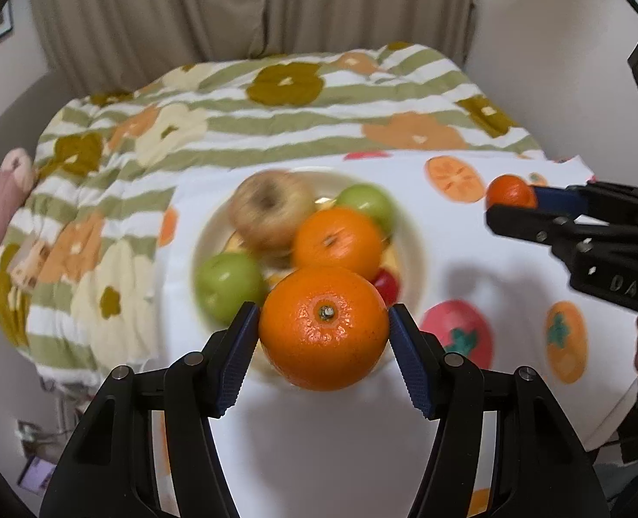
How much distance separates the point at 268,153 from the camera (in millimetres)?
595

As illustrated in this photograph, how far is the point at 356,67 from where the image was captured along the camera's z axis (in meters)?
0.79

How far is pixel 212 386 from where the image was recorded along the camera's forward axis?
0.07 m

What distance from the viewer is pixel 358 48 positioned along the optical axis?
94.9 cm

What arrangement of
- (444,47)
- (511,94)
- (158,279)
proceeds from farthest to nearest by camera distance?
1. (444,47)
2. (511,94)
3. (158,279)

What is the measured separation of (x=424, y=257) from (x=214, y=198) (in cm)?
22.5

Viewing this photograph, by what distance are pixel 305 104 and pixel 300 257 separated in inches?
26.65

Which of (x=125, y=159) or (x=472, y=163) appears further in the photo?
(x=125, y=159)

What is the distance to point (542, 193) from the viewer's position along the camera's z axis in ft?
0.40

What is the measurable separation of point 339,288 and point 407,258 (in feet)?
0.42

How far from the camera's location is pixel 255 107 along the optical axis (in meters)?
0.68

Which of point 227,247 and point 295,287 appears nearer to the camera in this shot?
point 295,287

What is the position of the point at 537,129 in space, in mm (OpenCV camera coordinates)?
(873, -496, 692)

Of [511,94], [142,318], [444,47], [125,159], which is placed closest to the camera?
[142,318]

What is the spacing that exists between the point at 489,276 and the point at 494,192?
5.08 inches

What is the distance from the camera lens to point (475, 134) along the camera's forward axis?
599 millimetres

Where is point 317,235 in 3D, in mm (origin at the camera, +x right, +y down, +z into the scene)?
(-1, -14, 161)

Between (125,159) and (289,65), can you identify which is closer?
(125,159)

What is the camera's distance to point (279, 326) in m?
0.10

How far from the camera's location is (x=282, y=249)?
196 millimetres

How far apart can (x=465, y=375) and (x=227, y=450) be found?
18.3 centimetres

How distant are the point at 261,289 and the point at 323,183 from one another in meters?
0.12

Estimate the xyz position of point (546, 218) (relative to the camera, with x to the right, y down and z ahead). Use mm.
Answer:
(112, -17, 93)
